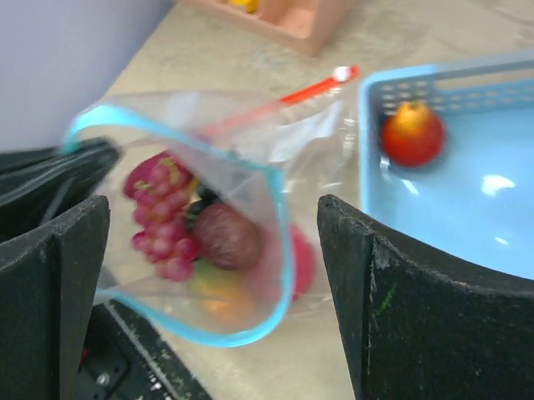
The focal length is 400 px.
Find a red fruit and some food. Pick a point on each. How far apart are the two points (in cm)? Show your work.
Red fruit: pixel (412, 133), depth ≈ 36.4 cm
Food: pixel (189, 222), depth ≈ 35.7 cm
Offset across the image ≈ 22.0 cm
Depth offset = 36.4 - 35.7 = 0.7 cm
Straight-line distance = sqrt(offset across the image^2 + depth offset^2) = sqrt(22.0^2 + 0.7^2) = 22.0 cm
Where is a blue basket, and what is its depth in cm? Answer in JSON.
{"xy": [493, 248], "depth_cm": 35.4}
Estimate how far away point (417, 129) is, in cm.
36.0
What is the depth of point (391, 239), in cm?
9.9
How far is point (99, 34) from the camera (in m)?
0.656
